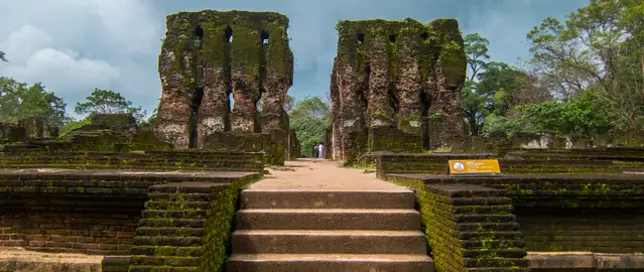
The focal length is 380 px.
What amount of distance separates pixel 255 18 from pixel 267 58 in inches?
86.6

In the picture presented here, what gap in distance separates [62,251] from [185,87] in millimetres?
16045

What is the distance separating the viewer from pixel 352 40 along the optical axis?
19.5m

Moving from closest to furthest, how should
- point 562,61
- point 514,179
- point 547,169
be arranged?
point 514,179, point 547,169, point 562,61

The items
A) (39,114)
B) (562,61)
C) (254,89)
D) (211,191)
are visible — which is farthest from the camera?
(39,114)

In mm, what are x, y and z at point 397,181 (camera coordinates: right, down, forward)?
(1019, 618, 5109)

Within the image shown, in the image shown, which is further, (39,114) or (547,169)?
(39,114)

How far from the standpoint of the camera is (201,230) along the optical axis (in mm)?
3035

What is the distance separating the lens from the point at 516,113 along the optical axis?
2797cm

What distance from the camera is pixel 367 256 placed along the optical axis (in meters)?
3.53

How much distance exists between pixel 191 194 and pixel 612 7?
1243 inches

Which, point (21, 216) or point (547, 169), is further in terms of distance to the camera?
point (547, 169)

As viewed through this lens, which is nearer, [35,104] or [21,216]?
[21,216]

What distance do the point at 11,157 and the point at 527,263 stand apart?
7.71 m

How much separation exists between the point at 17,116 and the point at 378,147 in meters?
41.8

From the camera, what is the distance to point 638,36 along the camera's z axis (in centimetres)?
2181

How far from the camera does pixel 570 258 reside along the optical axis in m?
3.82

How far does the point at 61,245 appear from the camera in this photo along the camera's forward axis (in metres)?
3.89

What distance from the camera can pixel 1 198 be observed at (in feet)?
13.0

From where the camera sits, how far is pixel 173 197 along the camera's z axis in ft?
10.8

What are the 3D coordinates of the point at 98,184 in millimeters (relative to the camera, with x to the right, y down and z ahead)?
(-2240, 489, 3793)

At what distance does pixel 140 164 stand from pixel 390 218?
168 inches

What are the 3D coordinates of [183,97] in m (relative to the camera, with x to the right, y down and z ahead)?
(-6.89, -1.94, 18.91)
